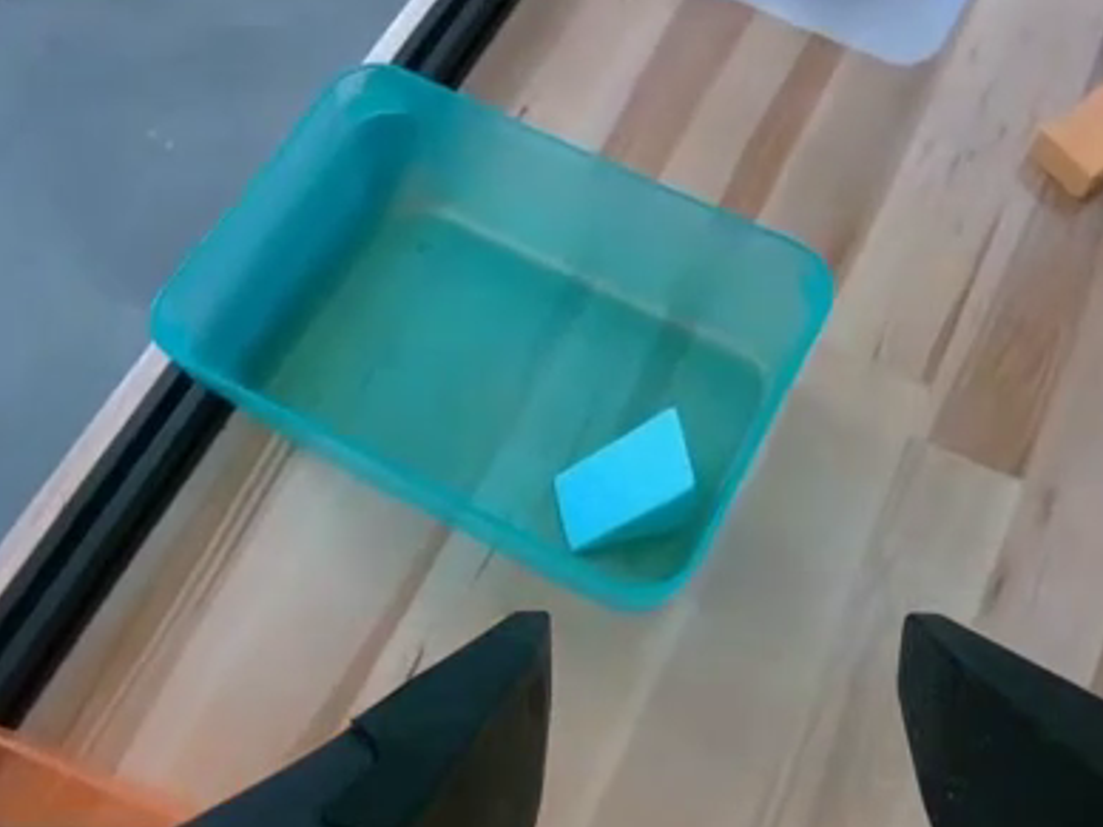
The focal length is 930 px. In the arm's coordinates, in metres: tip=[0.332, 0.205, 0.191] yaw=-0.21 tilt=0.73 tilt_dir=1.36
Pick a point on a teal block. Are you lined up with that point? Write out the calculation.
Teal block: at (626, 484)
Where the gripper would land if it went straight down: (690, 790)
Error right in the picture ≈ -0.021 m
Error up in the picture ≈ 0.095 m
Picture right, in the arm's axes = (cos(yaw), sin(yaw)) = (cos(-0.21), sin(-0.21)) = (0.978, -0.208)
Picture up, in the arm's axes = (-sin(yaw), cos(yaw)) = (0.208, 0.978)
Move = error right * picture right + error up * picture up = -0.021 * (0.978, -0.208) + 0.095 * (0.208, 0.978) = (-0.001, 0.097) m
Goal = tip + move = (0.332, 0.205) + (-0.001, 0.097) = (0.331, 0.302) m
Length of the move = sqrt((-0.001)^2 + 0.097^2) = 0.097 m
Lined up (within 0.02 m)? 0.097 >= 0.02, so no
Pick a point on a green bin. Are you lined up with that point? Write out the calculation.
Green bin: at (498, 339)
Where the gripper would land if it went straight down: (690, 790)
Error right in the picture ≈ -0.070 m
Error up in the picture ≈ 0.162 m
Picture right, in the arm's axes = (cos(yaw), sin(yaw)) = (cos(-0.21), sin(-0.21)) = (0.978, -0.208)
Picture up, in the arm's axes = (-sin(yaw), cos(yaw)) = (0.208, 0.978)
Move = error right * picture right + error up * picture up = -0.070 * (0.978, -0.208) + 0.162 * (0.208, 0.978) = (-0.035, 0.173) m
Goal = tip + move = (0.332, 0.205) + (-0.035, 0.173) = (0.297, 0.378) m
Length of the move = sqrt((-0.035)^2 + 0.173^2) = 0.177 m
Lined up (within 0.02 m)? 0.177 >= 0.02, so no
